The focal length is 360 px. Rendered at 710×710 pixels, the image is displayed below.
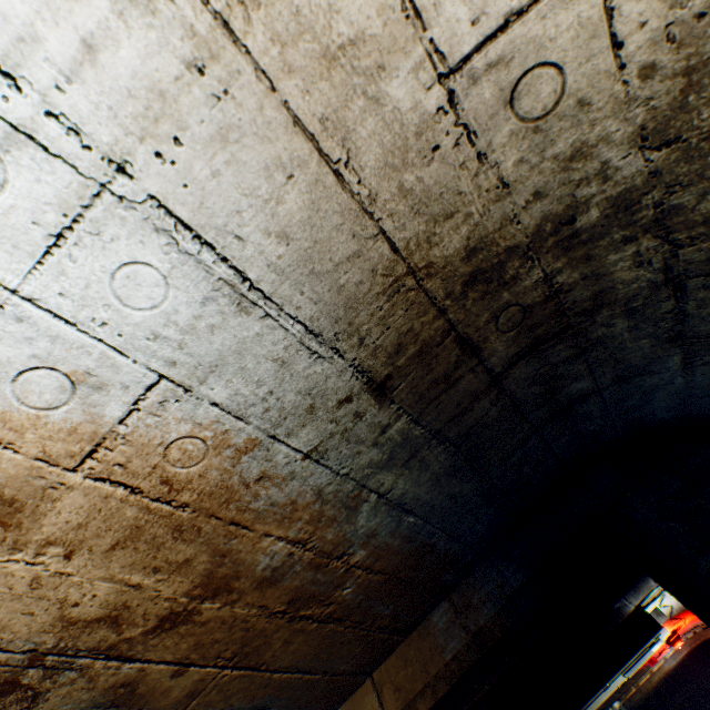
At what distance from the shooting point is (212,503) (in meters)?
1.13

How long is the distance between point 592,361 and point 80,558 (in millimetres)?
1921

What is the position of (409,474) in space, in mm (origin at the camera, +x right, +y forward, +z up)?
(227, 1471, -494)

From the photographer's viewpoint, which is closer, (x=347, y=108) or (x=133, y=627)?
(x=347, y=108)

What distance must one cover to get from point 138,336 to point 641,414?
2166 mm

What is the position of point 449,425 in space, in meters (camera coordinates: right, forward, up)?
(0.39, 1.45, -0.29)

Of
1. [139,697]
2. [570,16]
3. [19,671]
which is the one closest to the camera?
[570,16]

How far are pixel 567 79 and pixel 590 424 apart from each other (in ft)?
5.06

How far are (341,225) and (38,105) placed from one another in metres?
0.62

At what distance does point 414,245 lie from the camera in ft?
3.34

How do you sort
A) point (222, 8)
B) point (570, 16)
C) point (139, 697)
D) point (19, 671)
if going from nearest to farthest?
point (222, 8) → point (570, 16) → point (19, 671) → point (139, 697)

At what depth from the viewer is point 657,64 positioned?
0.76 meters

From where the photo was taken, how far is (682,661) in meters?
8.07

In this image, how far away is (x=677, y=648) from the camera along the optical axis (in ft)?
24.3

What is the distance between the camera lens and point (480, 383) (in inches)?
55.1

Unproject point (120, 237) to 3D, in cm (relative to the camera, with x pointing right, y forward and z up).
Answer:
(-50, 76, 25)

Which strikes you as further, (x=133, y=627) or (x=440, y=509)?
(x=440, y=509)

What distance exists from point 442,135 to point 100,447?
3.85 feet

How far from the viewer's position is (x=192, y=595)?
126 cm

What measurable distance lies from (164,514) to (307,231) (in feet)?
3.08

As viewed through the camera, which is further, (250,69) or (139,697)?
(139,697)

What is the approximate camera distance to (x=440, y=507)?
1.66 m

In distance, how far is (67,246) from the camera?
0.73 metres
